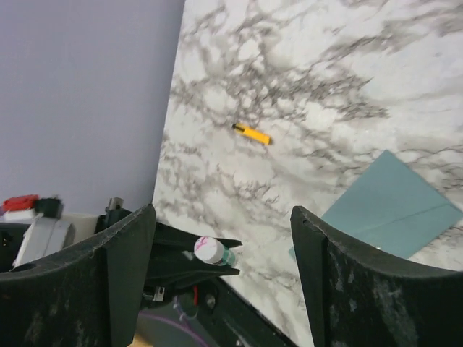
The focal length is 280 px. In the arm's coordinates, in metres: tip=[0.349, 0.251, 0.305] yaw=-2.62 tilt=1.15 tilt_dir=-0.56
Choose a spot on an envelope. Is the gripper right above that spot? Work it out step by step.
Envelope: pixel (391, 210)
Where the gripper would land: (402, 199)
Gap right in the picture ≈ -0.013 m
Gap up in the picture ≈ -0.012 m
Picture right, in the arm's axes = (cos(yaw), sin(yaw)) = (cos(-2.62), sin(-2.62)) = (-0.867, -0.498)
Picture up, in the arm's axes = (-sin(yaw), cos(yaw)) = (0.498, -0.867)
Move = gap right × picture right + gap up × picture up = -0.013 × (-0.867, -0.498) + (-0.012) × (0.498, -0.867) = (0.005, 0.017) m
Target = tip + move = (0.349, 0.251) + (0.005, 0.017) = (0.354, 0.268) m
Length of the move = √(0.005² + 0.017²) = 0.018 m
Lined up (within 0.02 m)? 0.018 < 0.02, so yes
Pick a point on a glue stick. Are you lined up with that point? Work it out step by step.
Glue stick: pixel (210, 249)
Where the gripper would land: (402, 199)
Gap right in the picture ≈ -0.080 m
Gap up in the picture ≈ -0.037 m
Picture right, in the arm's axes = (cos(yaw), sin(yaw)) = (cos(-2.62), sin(-2.62)) = (-0.867, -0.498)
Picture up, in the arm's axes = (-sin(yaw), cos(yaw)) = (0.498, -0.867)
Move = gap right × picture right + gap up × picture up = -0.080 × (-0.867, -0.498) + (-0.037) × (0.498, -0.867) = (0.051, 0.072) m
Target = tip + move = (0.349, 0.251) + (0.051, 0.072) = (0.400, 0.323) m
Length of the move = √(0.051² + 0.072²) = 0.088 m
Lined up (within 0.02 m)? 0.088 ≥ 0.02, so no
